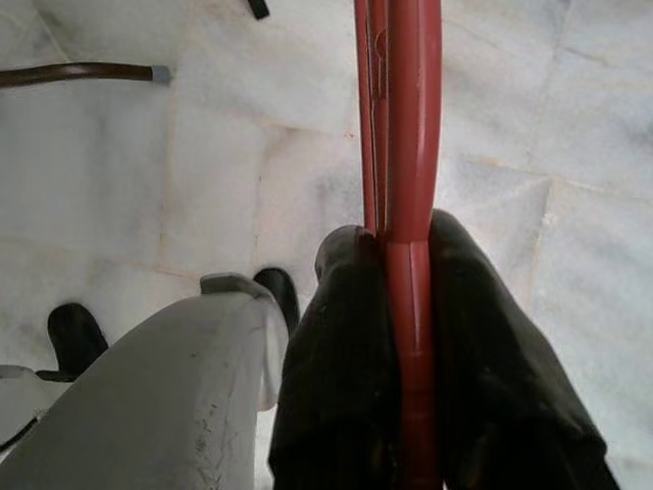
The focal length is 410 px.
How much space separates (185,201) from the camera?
615 mm

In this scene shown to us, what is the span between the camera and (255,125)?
2.009 feet

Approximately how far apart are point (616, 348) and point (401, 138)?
2.407 ft

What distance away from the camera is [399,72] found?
0.064 meters

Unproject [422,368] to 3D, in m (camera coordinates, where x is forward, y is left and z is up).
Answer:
(0.064, -0.015, -0.020)

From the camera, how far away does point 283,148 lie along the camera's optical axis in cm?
61.4

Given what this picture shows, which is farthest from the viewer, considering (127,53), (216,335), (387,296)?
(127,53)

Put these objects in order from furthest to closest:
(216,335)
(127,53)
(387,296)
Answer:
(127,53) → (216,335) → (387,296)

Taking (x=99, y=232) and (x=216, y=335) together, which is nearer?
(x=216, y=335)

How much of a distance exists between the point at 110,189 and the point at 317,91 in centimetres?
34.1

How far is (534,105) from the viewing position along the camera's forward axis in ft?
2.031

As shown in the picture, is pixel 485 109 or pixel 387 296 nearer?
pixel 387 296

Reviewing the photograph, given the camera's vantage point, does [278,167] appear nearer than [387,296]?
No

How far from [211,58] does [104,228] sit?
0.978 feet

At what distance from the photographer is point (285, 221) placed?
0.616 m

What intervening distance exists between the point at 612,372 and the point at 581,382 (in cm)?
5.2

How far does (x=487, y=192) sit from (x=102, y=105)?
58.7 centimetres

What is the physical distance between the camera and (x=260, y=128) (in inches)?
24.11

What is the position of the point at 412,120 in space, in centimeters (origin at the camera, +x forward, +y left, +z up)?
(6.5, -1.3, 1.8)

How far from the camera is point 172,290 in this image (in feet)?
2.028

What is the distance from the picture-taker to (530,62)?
618 millimetres

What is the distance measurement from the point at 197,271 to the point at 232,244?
0.066 m

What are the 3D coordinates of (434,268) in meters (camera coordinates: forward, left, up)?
(0.070, -0.018, -0.006)
